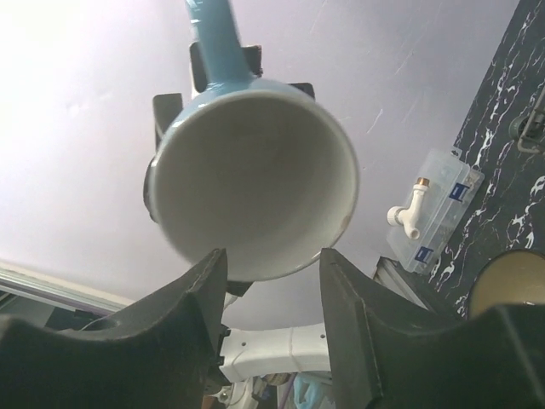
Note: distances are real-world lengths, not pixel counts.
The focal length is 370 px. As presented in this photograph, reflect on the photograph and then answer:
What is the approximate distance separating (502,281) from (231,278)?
370 mm

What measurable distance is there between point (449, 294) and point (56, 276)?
791 millimetres

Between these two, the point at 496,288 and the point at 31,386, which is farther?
the point at 496,288

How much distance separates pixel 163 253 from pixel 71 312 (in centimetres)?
26.4

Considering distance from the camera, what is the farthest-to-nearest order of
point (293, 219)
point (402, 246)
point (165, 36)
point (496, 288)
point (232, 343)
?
point (165, 36) → point (402, 246) → point (232, 343) → point (496, 288) → point (293, 219)

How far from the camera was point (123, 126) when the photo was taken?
2.430 feet

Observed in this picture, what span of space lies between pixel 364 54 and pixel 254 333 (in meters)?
0.549

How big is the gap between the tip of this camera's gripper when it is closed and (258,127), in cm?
6.1

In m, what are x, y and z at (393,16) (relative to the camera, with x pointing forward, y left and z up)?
(0.697, -0.231, 0.357)

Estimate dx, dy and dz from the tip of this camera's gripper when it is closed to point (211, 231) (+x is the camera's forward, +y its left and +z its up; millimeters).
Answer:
(16, 28, 9)

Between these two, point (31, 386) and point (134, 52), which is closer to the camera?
point (31, 386)

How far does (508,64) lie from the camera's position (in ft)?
1.993

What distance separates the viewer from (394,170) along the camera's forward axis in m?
0.768

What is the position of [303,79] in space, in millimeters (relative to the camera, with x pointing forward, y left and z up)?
(725, -61, 244)

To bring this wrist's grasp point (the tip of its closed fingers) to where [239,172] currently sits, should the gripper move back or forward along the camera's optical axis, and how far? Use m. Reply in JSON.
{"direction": "forward", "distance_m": 0.031}

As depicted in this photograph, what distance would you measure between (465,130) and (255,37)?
43.0 cm

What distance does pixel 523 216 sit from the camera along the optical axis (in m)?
0.469

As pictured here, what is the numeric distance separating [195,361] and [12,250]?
0.892m

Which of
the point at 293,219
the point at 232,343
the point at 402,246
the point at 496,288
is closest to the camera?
the point at 293,219

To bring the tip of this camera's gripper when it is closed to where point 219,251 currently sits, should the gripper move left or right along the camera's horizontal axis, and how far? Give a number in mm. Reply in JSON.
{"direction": "left", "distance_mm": 20}

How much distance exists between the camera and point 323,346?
501 millimetres

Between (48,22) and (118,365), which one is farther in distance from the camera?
(48,22)

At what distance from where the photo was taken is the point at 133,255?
0.805m

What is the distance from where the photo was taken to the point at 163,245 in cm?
80.0

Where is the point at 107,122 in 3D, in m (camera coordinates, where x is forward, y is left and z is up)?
(0.738, 0.328, 0.163)

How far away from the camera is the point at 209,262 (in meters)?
0.125

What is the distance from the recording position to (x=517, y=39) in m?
0.606
